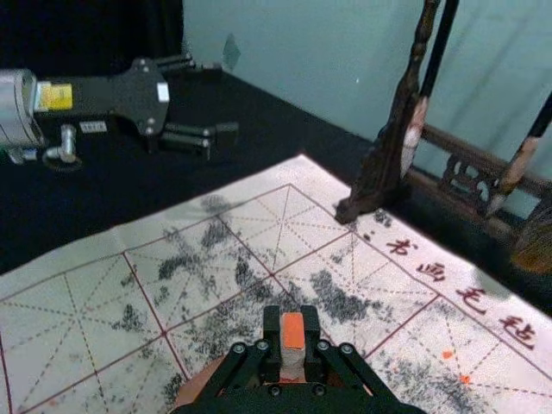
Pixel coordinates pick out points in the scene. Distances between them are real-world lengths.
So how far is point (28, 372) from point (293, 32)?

approx 52.9 cm

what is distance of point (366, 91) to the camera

46.4 cm or so.

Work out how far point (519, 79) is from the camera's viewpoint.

It's roughly 31.9 cm from the lens.

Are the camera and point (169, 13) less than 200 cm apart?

yes

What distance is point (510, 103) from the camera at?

Roughly 33.2 cm from the viewpoint.

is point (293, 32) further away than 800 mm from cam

no

